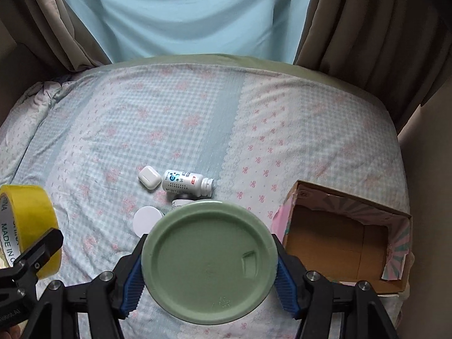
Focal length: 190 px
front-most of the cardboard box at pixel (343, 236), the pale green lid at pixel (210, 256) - the pale green lid
